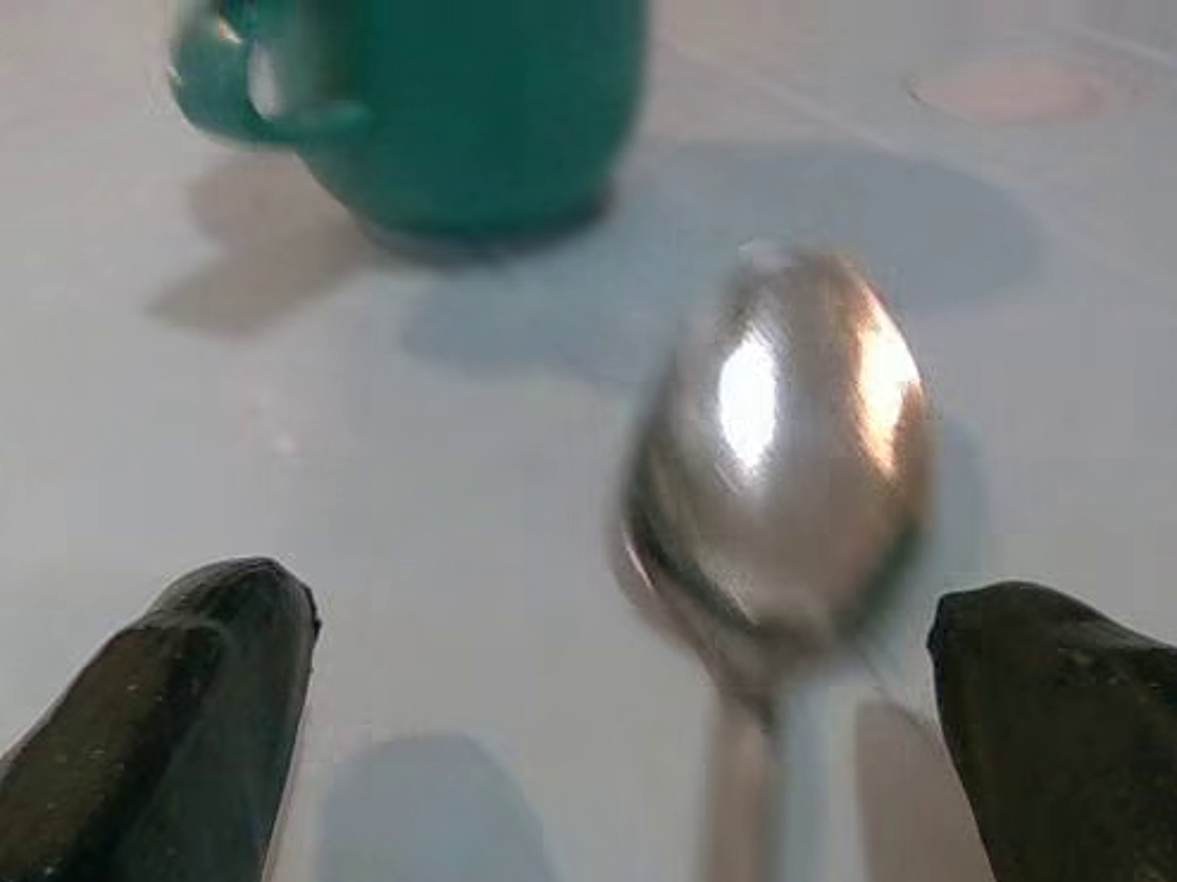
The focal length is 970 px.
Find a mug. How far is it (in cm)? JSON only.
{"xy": [463, 120], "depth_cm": 17.6}
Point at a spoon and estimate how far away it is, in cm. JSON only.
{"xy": [775, 489], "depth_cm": 12.1}
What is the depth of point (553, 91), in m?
0.181
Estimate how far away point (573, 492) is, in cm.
13.9
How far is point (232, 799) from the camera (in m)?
0.079
